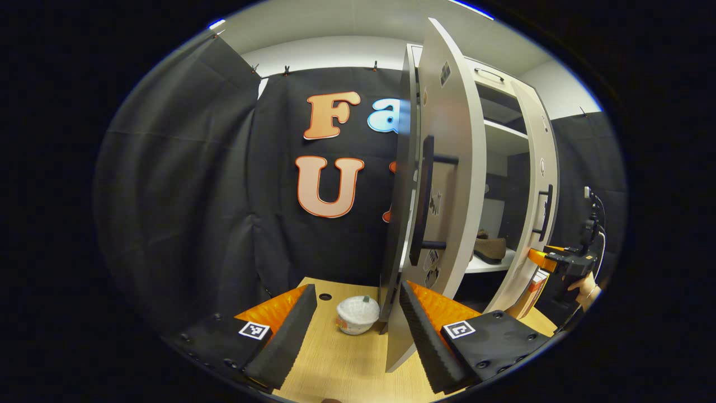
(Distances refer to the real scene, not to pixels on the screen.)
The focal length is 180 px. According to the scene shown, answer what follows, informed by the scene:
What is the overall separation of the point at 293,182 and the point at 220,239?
49.9 centimetres

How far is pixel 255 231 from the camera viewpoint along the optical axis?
0.828 metres

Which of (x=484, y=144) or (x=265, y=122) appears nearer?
(x=484, y=144)

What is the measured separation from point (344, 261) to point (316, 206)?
365 millimetres

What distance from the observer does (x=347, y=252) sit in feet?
2.978

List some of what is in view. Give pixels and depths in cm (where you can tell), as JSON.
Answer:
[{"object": "small white lidded cup", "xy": [358, 315], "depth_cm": 43.4}, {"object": "shoe cabinet", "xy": [506, 140]}]

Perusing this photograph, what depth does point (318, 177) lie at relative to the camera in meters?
0.857

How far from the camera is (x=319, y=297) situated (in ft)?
2.298

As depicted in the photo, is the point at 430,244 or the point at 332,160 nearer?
the point at 430,244

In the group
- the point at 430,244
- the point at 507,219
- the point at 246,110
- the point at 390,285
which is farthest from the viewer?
the point at 246,110

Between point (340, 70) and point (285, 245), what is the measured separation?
1291 mm

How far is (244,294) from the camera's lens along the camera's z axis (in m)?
0.700

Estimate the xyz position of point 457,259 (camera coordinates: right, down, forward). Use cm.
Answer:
(9.3, 5.9, 14.0)

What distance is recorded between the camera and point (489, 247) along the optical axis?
408 mm

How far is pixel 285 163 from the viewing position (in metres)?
0.884

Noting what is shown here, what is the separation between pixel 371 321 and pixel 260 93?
142.1 centimetres

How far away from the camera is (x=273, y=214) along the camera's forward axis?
90.7cm

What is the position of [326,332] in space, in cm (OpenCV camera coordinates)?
(-10.6, 50.7, 46.3)
